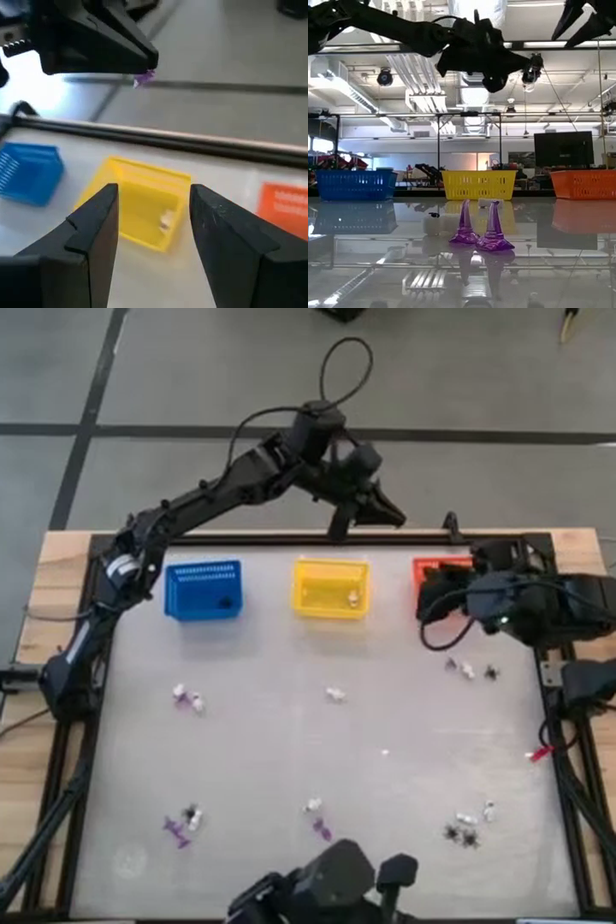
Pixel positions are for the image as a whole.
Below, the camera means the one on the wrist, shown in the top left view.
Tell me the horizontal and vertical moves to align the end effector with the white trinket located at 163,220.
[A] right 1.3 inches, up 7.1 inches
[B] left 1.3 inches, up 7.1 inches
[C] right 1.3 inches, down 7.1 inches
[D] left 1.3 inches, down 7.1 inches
[C] right 1.3 inches, down 7.1 inches

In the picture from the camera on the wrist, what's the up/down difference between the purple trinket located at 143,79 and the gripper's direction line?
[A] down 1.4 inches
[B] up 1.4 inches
[B] up 1.4 inches

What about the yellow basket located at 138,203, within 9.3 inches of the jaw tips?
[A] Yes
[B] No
[B] No

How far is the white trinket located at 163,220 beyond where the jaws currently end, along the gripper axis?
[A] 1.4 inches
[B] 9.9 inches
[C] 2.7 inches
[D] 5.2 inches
[B] 9.9 inches

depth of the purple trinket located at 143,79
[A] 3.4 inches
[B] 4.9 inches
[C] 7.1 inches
[C] 7.1 inches

